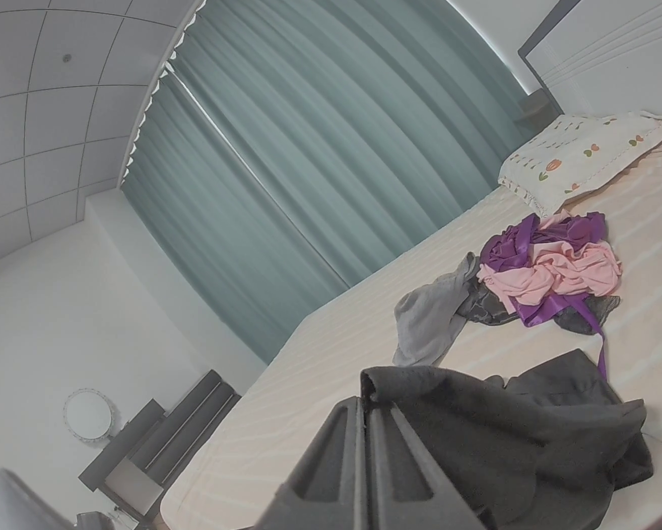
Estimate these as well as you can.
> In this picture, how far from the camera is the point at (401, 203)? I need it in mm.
1596 millimeters
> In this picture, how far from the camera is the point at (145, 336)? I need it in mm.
2308 millimeters
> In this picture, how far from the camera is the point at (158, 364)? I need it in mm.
2279 millimeters
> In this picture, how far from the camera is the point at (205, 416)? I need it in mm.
2179 millimeters
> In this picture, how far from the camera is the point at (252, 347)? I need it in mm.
2884 millimeters
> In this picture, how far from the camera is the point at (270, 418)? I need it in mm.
817 millimeters
